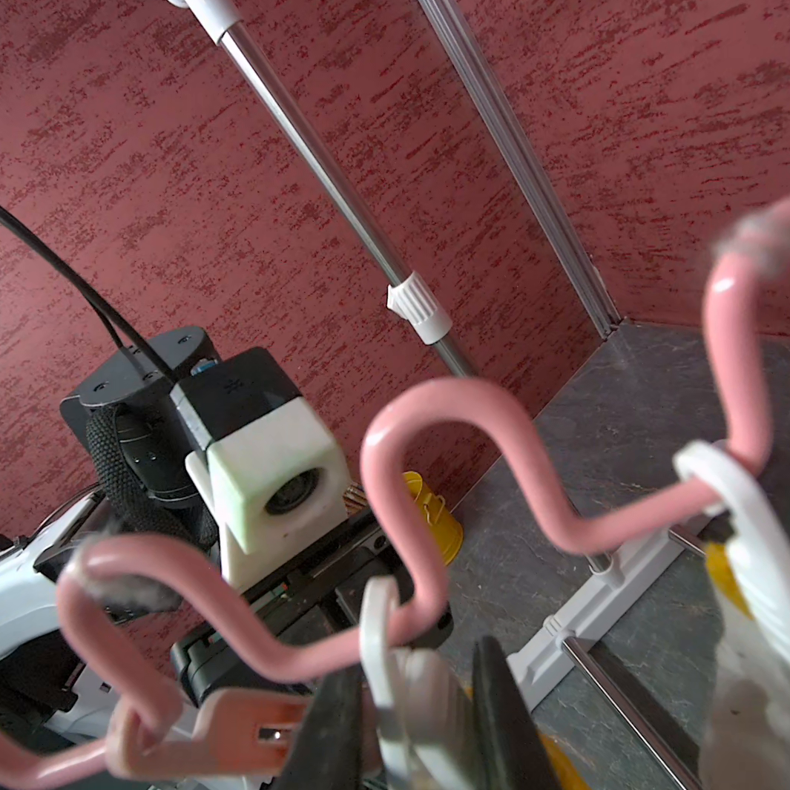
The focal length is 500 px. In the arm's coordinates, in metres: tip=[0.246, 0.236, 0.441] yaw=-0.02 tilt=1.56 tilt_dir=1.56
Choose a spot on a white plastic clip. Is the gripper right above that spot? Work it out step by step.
White plastic clip: pixel (411, 299)
Going straight down, the gripper lands at: (423, 672)
Gap right in the image ~ -0.025 m
Gap up in the image ~ 0.304 m
Image right, in the arm's axes = (cos(yaw), sin(yaw)) = (cos(-0.02), sin(-0.02)) = (1.000, -0.020)
Image up, in the arm's axes = (-sin(yaw), cos(yaw)) = (0.020, 1.000)
Move = gap right * image right + gap up * image up = -0.025 * (1.000, -0.020) + 0.304 * (0.020, 1.000) = (-0.019, 0.304) m
Target = tip + move = (0.246, 0.236) + (-0.019, 0.304) = (0.227, 0.540) m
Length of the move = sqrt((-0.019)**2 + 0.304**2) = 0.305 m
Lined up (within 0.02 m)? 0.305 >= 0.02, so no
